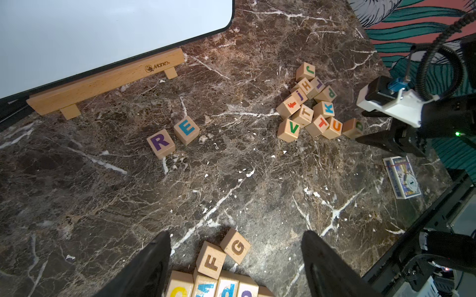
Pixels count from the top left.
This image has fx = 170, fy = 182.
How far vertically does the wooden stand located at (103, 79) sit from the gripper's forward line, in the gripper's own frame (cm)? Measured in the wrist cam image, the wooden stand located at (103, 79)'s vertical distance from the end effector's aim line is 6.0 cm up.
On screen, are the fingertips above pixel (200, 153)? No.
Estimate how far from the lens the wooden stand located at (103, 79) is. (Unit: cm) The image puts the wooden stand located at (103, 79) at a depth of 21.4 cm.
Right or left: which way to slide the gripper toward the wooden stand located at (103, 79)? Aligning the TCP with the wooden stand located at (103, 79) requires a shift to the left.
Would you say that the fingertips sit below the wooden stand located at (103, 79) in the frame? Yes.
